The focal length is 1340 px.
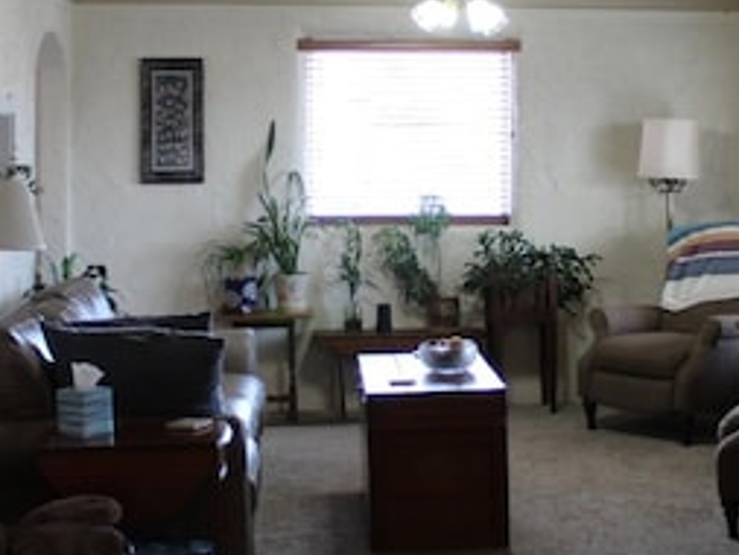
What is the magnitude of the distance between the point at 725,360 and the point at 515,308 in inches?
46.4

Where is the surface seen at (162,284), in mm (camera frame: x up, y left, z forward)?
(-32, 1062, 6961)

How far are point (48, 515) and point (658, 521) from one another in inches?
93.8

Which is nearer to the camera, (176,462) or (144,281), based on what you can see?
(176,462)

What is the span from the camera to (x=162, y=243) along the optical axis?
273 inches

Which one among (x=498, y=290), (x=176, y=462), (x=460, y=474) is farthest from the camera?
(x=498, y=290)

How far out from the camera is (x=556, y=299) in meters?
6.87

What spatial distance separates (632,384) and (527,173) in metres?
1.37

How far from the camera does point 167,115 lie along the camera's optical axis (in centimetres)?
689

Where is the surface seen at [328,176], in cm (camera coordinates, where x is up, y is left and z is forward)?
(53, 21, 702)

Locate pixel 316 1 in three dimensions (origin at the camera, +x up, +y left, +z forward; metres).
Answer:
(1.43, 0.27, 6.89)

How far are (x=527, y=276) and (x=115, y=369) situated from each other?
3.22 metres

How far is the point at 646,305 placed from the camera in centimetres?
692

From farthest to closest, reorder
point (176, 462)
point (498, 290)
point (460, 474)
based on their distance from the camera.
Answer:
1. point (498, 290)
2. point (460, 474)
3. point (176, 462)

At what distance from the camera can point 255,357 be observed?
6.50 m

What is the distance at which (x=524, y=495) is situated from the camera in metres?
5.38

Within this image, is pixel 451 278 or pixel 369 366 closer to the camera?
pixel 369 366

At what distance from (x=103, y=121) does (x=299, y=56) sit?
105 centimetres

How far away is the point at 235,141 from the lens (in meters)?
6.93

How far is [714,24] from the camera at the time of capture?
708 centimetres

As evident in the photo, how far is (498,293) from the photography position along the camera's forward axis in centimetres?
684

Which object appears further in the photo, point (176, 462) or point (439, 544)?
point (439, 544)

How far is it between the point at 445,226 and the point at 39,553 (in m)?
3.87
